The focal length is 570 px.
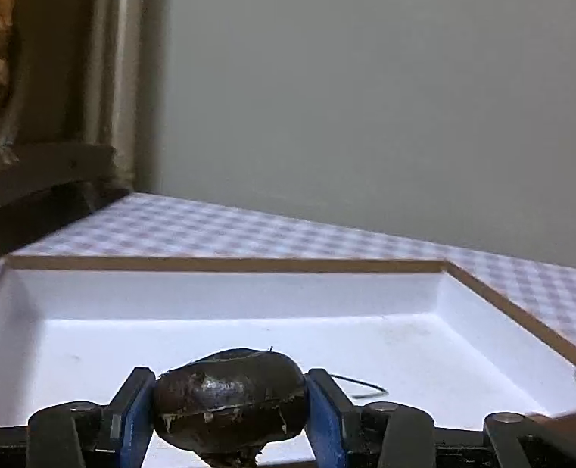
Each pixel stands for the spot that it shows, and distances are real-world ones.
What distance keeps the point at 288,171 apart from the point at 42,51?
342mm

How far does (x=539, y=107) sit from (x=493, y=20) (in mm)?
116

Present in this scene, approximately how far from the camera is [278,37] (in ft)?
2.26

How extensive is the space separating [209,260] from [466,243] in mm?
408

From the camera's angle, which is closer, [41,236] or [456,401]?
[456,401]

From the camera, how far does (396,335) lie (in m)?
0.40

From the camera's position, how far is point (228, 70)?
71.4 centimetres

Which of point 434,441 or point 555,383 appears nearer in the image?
point 434,441

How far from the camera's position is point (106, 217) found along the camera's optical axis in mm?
619

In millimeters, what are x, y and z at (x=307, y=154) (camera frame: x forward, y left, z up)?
(711, -25, 100)

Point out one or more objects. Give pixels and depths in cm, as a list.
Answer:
- dark fruit [228, 400]: 12.8 cm

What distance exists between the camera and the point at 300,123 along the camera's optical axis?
70.5 centimetres

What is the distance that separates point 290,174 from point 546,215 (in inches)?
12.92

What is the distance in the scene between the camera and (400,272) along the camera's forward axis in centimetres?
42.1

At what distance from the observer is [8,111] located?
58.6 centimetres

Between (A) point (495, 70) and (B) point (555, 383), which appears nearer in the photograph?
(B) point (555, 383)

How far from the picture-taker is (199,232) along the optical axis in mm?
591

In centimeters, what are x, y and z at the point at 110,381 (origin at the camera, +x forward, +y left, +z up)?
(29.5, 9.7, -8.2)
